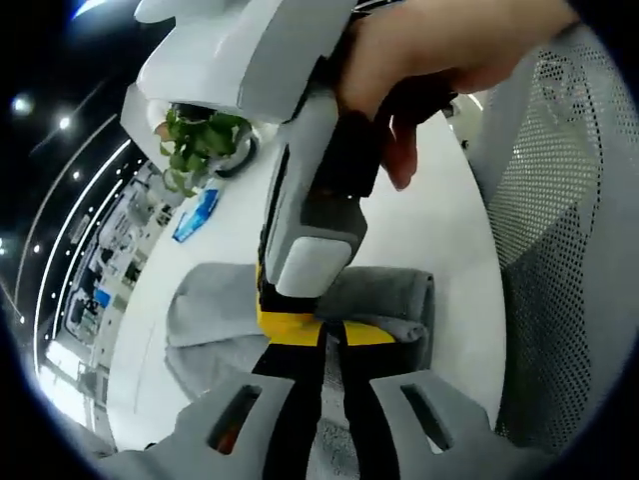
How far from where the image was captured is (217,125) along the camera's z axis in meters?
0.428

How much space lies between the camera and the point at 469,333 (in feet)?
0.323

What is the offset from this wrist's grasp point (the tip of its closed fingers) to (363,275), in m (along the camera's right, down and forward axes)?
(0.028, -0.021, 0.020)

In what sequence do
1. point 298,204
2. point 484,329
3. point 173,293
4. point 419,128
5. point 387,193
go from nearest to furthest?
point 298,204
point 484,329
point 387,193
point 419,128
point 173,293

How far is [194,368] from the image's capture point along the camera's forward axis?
6.66 inches

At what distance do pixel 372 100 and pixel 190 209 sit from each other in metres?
0.629

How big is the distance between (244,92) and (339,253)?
58mm

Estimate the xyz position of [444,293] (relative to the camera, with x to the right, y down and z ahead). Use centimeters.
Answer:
(8.0, 4.1, 12.4)

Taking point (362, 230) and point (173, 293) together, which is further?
point (173, 293)

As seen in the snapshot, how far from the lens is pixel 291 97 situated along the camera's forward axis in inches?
1.83

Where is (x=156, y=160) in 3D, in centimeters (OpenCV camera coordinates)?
(-323.1, -135.8, 285.0)

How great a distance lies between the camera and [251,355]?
144 millimetres

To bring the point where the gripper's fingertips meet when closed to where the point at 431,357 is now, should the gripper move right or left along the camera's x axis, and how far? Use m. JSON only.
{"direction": "right", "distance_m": 0.067}

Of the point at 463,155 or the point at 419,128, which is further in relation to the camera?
the point at 419,128

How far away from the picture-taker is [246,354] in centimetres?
14.7

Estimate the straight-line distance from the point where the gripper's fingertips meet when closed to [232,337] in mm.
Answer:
102

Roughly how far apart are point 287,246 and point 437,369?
0.116 metres

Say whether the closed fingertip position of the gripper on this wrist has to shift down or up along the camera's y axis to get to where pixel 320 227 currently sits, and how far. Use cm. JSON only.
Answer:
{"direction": "up", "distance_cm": 5.2}

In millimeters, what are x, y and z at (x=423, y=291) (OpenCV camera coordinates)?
(62, 38, 123)

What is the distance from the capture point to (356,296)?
13.6 centimetres

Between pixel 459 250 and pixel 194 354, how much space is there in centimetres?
28.4

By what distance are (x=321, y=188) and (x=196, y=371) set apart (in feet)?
0.810

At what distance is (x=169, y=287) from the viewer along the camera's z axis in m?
0.378

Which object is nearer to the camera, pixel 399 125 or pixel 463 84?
pixel 463 84

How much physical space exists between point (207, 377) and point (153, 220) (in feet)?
9.518

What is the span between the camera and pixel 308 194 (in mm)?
64

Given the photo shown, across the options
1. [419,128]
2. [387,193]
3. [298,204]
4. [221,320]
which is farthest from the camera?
[419,128]
